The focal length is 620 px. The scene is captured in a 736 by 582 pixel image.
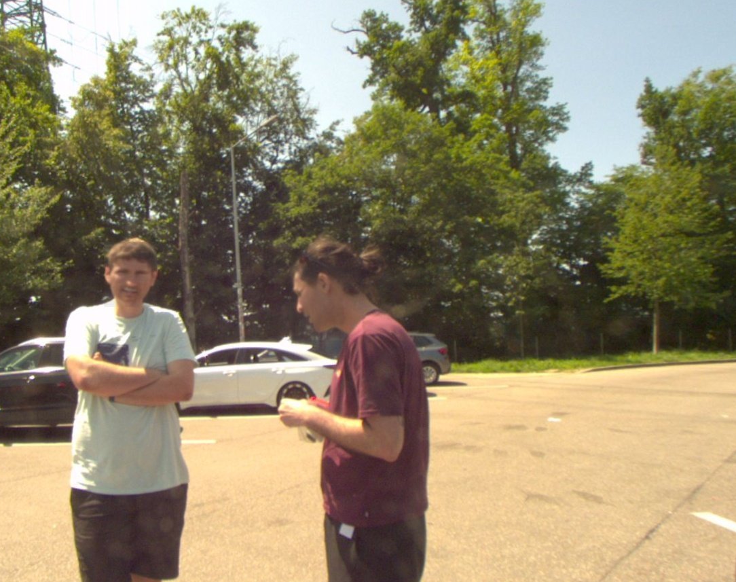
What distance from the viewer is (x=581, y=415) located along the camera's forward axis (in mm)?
12534

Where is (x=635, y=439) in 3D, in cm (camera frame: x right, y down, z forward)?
(372, 219, 992)

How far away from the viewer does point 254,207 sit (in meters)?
29.4

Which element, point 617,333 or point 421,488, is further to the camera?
point 617,333

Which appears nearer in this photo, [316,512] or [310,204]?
[316,512]

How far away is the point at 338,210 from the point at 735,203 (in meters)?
25.0

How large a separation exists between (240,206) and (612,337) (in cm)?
2209

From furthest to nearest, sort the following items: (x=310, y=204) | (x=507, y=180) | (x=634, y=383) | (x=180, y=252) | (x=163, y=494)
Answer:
1. (x=507, y=180)
2. (x=310, y=204)
3. (x=180, y=252)
4. (x=634, y=383)
5. (x=163, y=494)

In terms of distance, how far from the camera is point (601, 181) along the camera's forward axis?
48.1 m

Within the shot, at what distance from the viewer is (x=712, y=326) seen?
42.1m

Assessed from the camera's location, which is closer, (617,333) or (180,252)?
(180,252)

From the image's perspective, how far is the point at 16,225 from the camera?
639 inches

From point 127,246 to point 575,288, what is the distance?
2584 centimetres

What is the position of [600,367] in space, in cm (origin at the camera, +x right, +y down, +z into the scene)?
(776, 277, 2393)

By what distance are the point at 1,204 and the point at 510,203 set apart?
1906cm

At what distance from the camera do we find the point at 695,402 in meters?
14.6

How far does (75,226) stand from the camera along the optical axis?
2420 centimetres

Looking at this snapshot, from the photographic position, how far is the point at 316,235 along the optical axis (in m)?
26.6

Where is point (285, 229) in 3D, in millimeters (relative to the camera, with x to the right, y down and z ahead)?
(-3828, -2629, 26800)

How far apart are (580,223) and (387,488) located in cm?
3917

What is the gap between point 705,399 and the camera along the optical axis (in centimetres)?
1492

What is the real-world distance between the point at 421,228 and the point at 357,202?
506cm

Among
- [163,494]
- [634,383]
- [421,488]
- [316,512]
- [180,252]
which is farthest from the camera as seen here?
[180,252]
